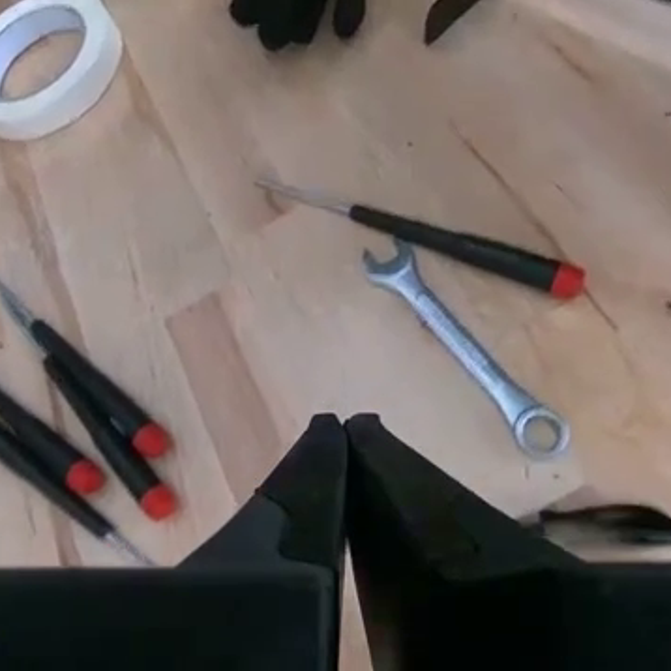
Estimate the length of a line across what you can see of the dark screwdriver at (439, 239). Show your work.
Actual size ≈ 16.8 cm
Edges: (261, 180), (581, 287)
Size in pixels = √((581 − 261)² + (287 − 180)²) = 337 px
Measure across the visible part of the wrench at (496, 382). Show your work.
Actual size ≈ 11.2 cm
Edges: (388, 261), (559, 454)
Size in pixels = √((559 − 388)² + (454 − 261)²) = 258 px
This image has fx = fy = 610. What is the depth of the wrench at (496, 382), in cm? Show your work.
Distance from the camera = focal length × actual size / size in pixels = 610 × 11.2 / 258 = 26.5 cm
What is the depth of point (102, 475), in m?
0.283
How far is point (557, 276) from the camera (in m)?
0.251
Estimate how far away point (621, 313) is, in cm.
25.1
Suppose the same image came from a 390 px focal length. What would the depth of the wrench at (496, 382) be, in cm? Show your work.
Distance from the camera = focal length × actual size / size in pixels = 390 × 11.2 / 258 = 16.9 cm
